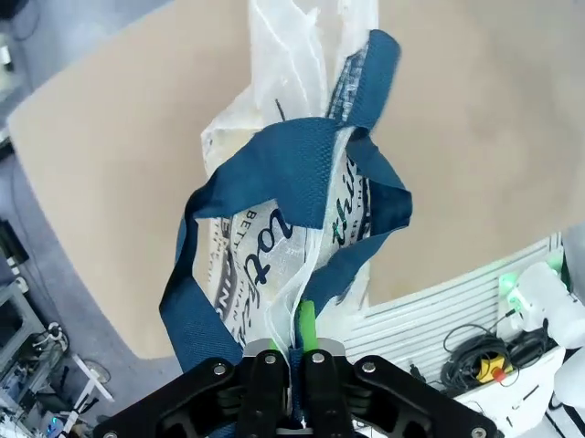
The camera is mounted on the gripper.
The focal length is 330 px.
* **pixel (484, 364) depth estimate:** 84.9 cm
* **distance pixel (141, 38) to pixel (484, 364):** 113.2 cm
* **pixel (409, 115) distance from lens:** 45.4 cm
